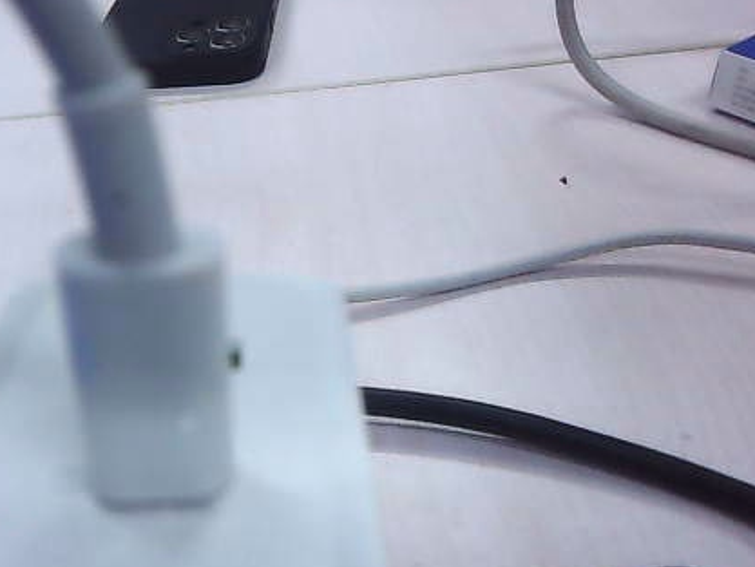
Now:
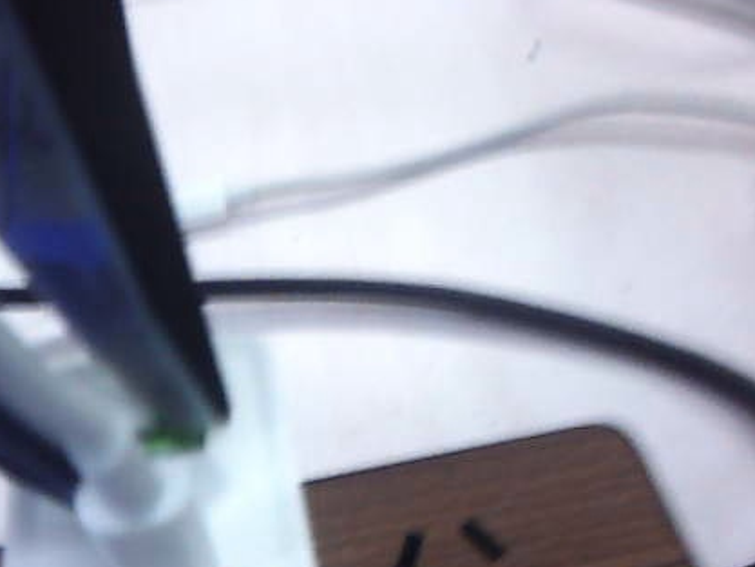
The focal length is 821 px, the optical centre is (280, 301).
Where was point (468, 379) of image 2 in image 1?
[505, 515]
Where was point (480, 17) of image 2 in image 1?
[510, 145]
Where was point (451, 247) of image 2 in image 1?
[483, 367]
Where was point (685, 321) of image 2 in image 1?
[753, 466]
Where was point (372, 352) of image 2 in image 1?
[393, 476]
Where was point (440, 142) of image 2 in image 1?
[470, 259]
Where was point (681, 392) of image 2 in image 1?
out of view
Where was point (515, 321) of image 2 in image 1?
[558, 452]
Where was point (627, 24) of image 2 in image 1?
[663, 160]
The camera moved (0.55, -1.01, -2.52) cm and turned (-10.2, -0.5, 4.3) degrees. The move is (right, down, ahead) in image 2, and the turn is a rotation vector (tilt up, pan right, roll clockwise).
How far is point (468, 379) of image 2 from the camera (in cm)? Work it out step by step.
Same point in image 1: (505, 515)
Lens distortion: small
With the camera's turn undone = (505, 515) rotated by (10.2, 0.5, -4.3) degrees = (516, 348)
Shift in x = 516 − 468 = 48 px
Pixels from centre = 516 − 280 = 236 px
Depth = (focal length × move right − pixels from centre × move ahead) ÷ shift = (821 × 0.55 − 236 × (-2.52)) ÷ 48 = (451.55 − (-594.72)) ÷ 48 = 1046.27 ÷ 48 = 21.8 cm
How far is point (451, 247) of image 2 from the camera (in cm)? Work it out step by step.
Same point in image 1: (483, 367)
Lens distortion: small
With the camera's turn undone = (483, 367) rotated by (10.2, 0.5, -4.3) degrees = (490, 205)
Shift in y = 205 − 247 = -42 px
Pixels from centre = 205 − 301 = -96 px
Depth = (focal length × move down − pixels from centre × move ahead) ÷ shift = (821 × (-1.01) − (-96) × (-2.52)) ÷ (-42) = (-829.21 − 241.92) ÷ (-42) = -1071.13 ÷ (-42) = 25.5 cm
